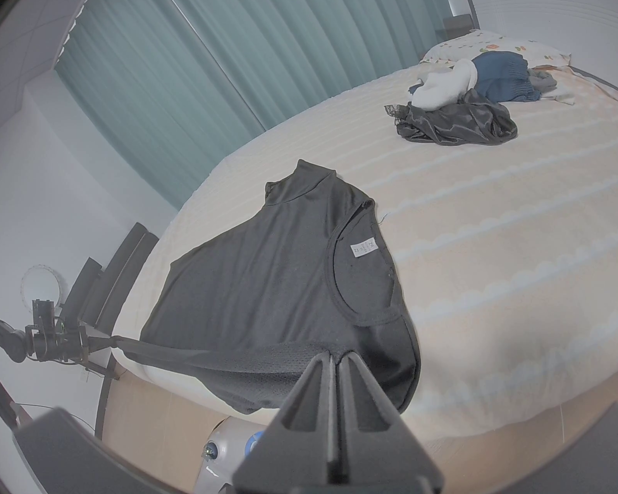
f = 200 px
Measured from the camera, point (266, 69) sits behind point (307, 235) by 0.89 metres.
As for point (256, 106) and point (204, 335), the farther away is point (256, 106).
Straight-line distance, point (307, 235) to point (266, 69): 1.62 metres.
